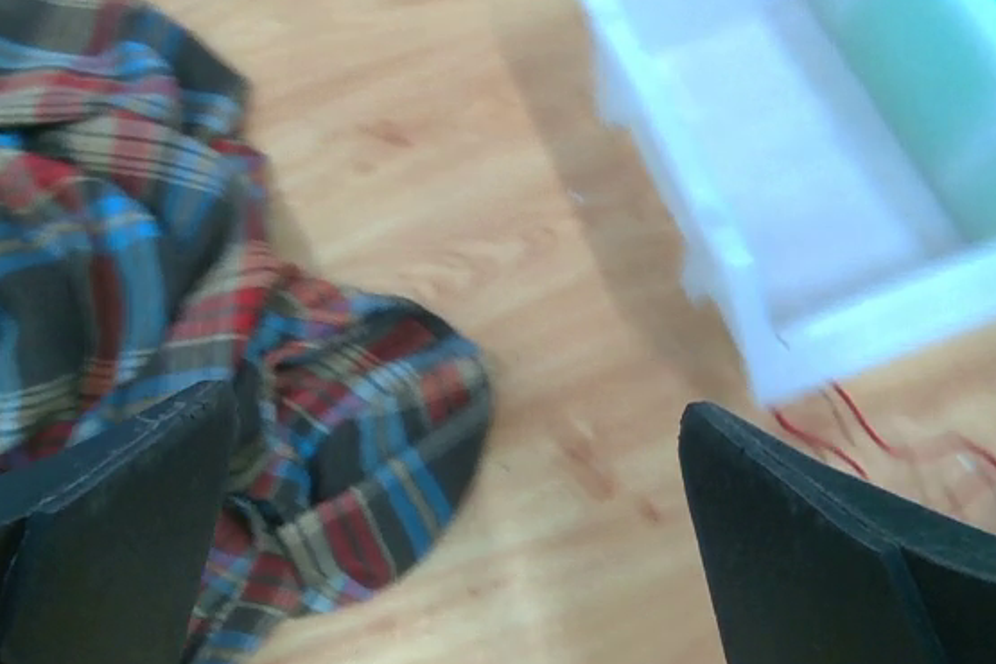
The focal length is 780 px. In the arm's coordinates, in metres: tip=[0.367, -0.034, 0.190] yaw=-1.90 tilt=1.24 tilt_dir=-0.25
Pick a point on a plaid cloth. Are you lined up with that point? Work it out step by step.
Plaid cloth: at (40, 277)
Where the gripper would land if lowered vertically: (555, 508)
Gap right in the image ≈ -0.181 m
Gap up in the image ≈ 0.075 m
Image right, in the arm's axes = (cos(yaw), sin(yaw)) = (cos(-1.90), sin(-1.90)) = (-0.323, -0.946)
Image up, in the arm's axes = (-sin(yaw), cos(yaw)) = (0.946, -0.323)
Move = gap right · image right + gap up · image up = -0.181 · (-0.323, -0.946) + 0.075 · (0.946, -0.323) = (0.129, 0.147) m
Goal = tip + move = (0.367, -0.034) + (0.129, 0.147) = (0.496, 0.113) m
Length of the move = √(0.129² + 0.147²) = 0.196 m
Lined up (within 0.02 m)? 0.196 ≥ 0.02, so no
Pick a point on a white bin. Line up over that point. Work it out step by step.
White bin: at (855, 119)
Where the gripper would land if lowered vertically: (555, 508)
Gap right in the image ≈ 0.134 m
Gap up in the image ≈ 0.161 m
Image right, in the arm's axes = (cos(yaw), sin(yaw)) = (cos(-1.90), sin(-1.90)) = (-0.323, -0.946)
Image up, in the arm's axes = (-sin(yaw), cos(yaw)) = (0.946, -0.323)
Move = gap right · image right + gap up · image up = 0.134 · (-0.323, -0.946) + 0.161 · (0.946, -0.323) = (0.109, -0.179) m
Goal = tip + move = (0.367, -0.034) + (0.109, -0.179) = (0.476, -0.213) m
Length of the move = √(0.109² + (-0.179)²) = 0.210 m
Already lined up (within 0.02 m)? 0.210 ≥ 0.02, so no
